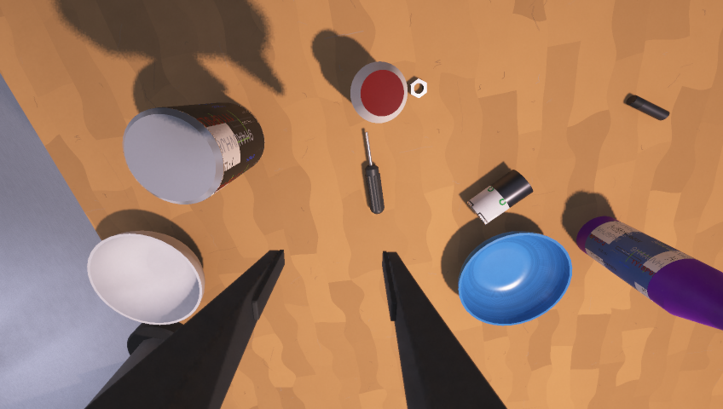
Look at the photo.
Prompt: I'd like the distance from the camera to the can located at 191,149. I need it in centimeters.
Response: approximately 20.8 centimeters

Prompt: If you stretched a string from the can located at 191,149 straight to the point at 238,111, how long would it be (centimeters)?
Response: approximately 8.6 centimeters

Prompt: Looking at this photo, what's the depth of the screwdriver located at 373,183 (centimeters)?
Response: approximately 31.7 centimeters

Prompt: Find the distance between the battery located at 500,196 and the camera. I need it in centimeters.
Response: approximately 30.8 centimeters

